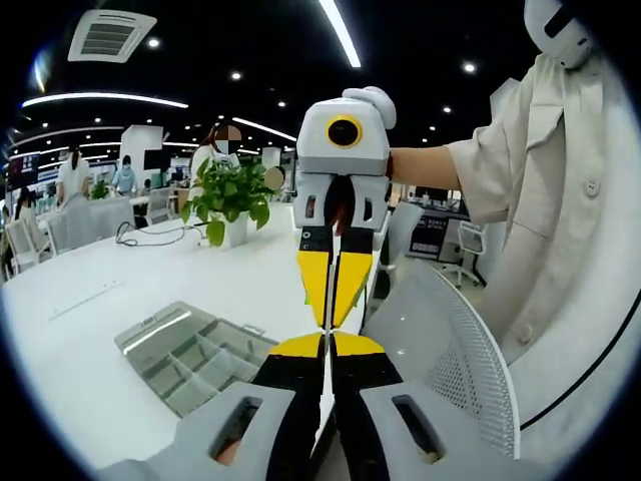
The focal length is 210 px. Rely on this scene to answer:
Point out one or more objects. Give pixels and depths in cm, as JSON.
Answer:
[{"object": "divider", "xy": [200, 363], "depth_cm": 22.7}]

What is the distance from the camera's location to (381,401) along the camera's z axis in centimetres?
4.9

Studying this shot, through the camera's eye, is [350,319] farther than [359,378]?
Yes

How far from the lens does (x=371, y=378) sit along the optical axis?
64 millimetres

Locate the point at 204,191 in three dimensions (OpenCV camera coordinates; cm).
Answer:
(-43.0, -16.9, 65.1)

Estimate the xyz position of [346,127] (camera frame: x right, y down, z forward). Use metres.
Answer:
(0.015, -0.083, 0.141)

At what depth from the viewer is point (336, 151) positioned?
160 millimetres

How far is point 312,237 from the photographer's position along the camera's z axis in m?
0.144

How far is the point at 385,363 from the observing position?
0.239 ft

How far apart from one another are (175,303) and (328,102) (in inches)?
15.52

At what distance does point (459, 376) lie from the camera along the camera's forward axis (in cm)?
12.0

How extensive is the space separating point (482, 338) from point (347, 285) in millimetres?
125

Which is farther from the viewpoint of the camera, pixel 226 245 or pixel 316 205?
pixel 226 245

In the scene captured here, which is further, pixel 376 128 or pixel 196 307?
pixel 196 307

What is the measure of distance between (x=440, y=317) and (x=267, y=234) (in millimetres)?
813

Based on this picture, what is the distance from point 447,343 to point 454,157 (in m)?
0.256

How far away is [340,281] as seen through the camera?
12.4 centimetres

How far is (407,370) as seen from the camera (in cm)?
18.4
